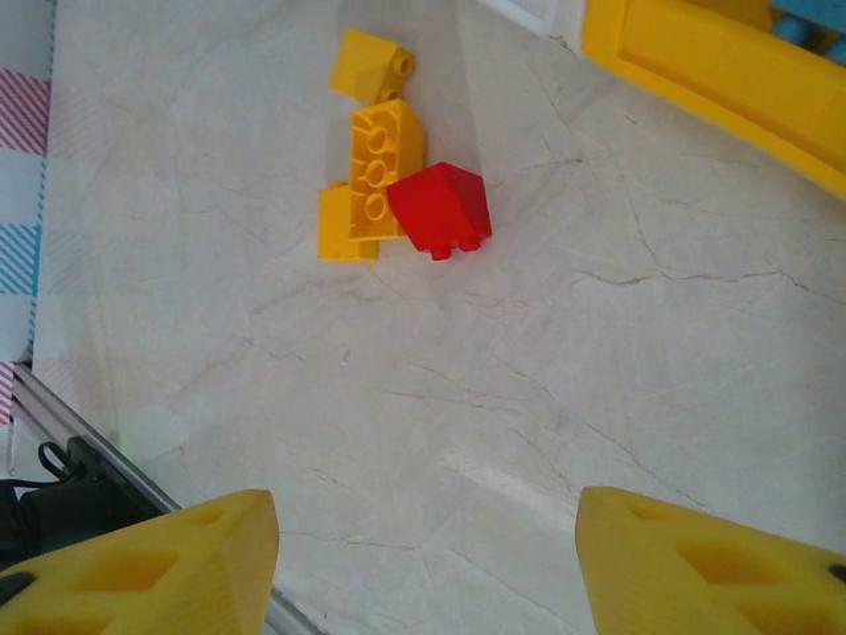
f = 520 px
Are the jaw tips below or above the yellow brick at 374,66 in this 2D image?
The jaw tips appear below the yellow brick at 374,66 in the 2D image.
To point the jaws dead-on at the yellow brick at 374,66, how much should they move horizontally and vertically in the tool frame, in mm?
24 millimeters left and 72 millimeters up, then it's aligned.
